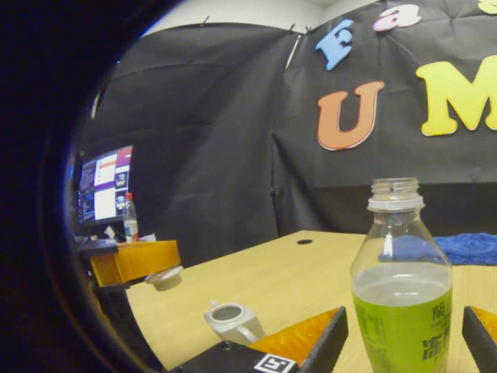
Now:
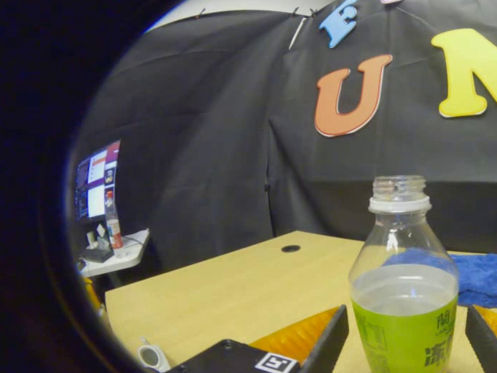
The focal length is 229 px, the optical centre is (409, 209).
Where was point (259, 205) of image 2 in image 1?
[265, 209]
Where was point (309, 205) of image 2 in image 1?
[312, 209]
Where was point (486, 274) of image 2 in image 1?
[460, 245]
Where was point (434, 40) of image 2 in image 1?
[418, 72]
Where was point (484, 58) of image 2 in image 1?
[456, 88]
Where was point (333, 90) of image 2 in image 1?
[333, 110]
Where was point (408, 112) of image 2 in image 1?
[397, 131]
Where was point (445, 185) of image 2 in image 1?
[427, 186]
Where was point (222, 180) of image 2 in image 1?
[230, 186]
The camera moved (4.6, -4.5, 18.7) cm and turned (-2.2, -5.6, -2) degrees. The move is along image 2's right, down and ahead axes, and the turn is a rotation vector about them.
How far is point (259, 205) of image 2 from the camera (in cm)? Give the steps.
Same point in image 1: (265, 209)
Lens distortion: too large to triangulate
Depth ≈ 90.0 cm
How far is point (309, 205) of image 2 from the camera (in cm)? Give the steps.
Same point in image 1: (312, 209)
Lens distortion: too large to triangulate
Depth ≈ 81.4 cm
